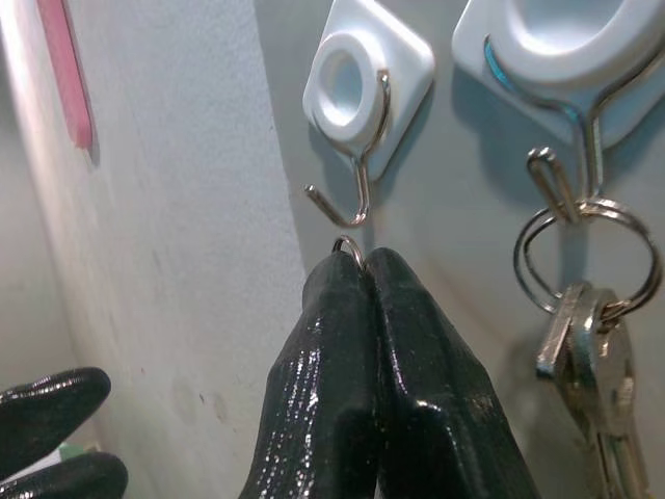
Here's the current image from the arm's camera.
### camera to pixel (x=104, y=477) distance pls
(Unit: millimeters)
154 mm

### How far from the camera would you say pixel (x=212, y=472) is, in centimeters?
35.5 cm

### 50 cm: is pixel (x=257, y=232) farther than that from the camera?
no

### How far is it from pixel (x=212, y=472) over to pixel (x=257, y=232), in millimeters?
266 mm

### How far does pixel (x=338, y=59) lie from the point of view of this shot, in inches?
4.7 in

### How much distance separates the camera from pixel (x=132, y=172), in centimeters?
37.7 cm

